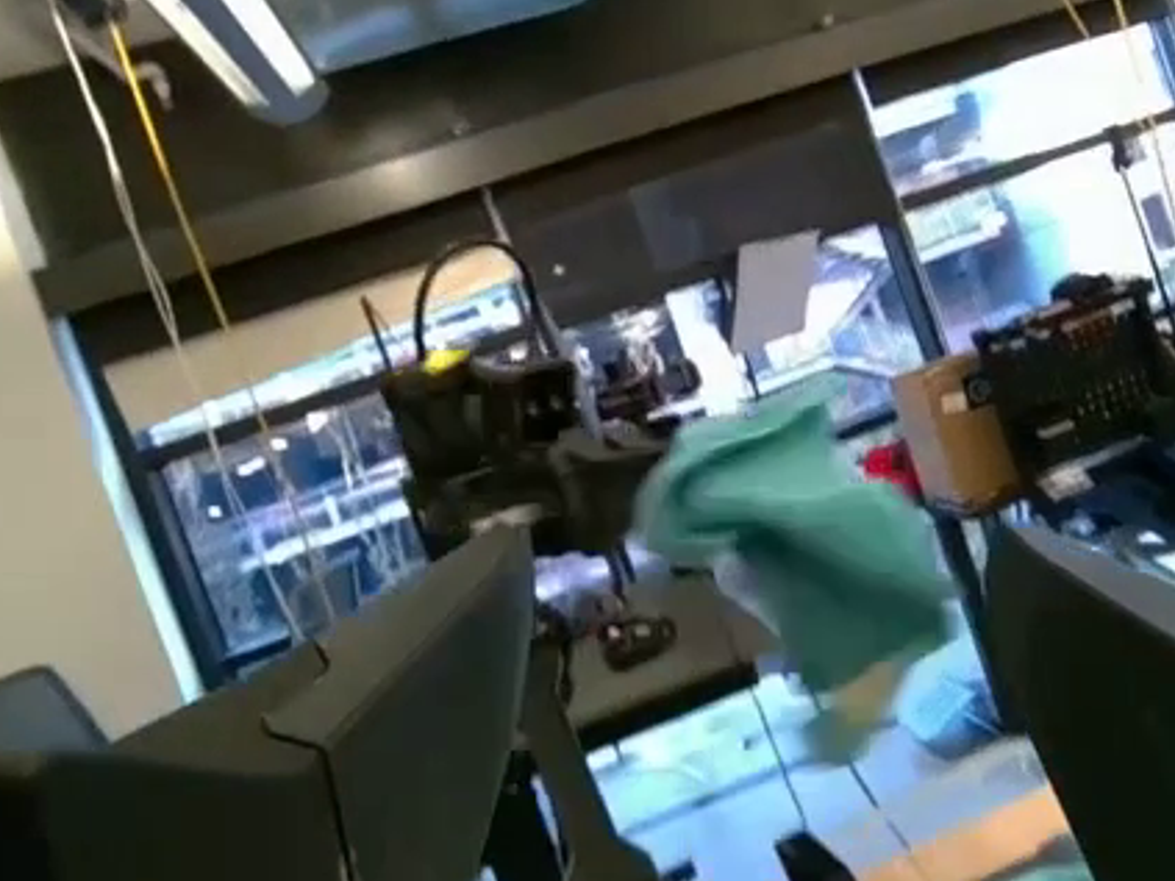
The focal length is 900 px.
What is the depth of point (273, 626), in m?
3.477
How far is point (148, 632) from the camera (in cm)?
322.7
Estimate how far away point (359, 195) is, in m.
3.434
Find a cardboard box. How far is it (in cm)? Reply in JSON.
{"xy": [951, 429], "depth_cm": 235.6}
